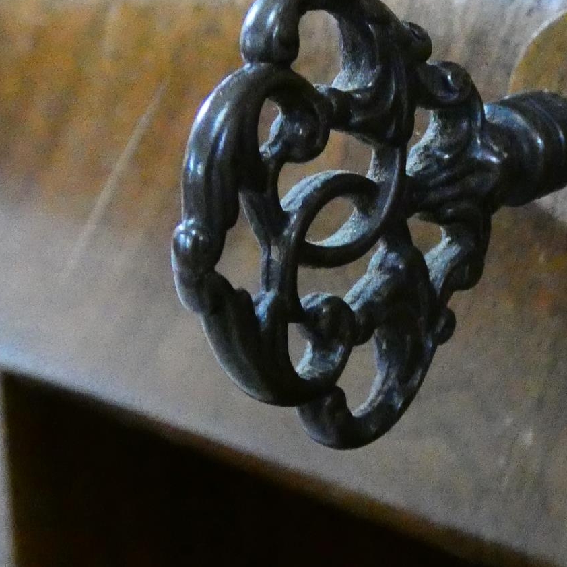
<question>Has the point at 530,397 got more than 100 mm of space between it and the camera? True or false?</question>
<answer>True</answer>
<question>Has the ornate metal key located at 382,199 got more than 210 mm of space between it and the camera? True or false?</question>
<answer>False</answer>
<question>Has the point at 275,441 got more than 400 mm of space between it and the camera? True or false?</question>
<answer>False</answer>
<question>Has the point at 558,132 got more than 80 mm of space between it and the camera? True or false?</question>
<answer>True</answer>
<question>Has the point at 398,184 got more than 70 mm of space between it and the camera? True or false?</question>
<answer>True</answer>
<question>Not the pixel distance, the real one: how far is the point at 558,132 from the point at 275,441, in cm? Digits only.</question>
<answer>7.4</answer>
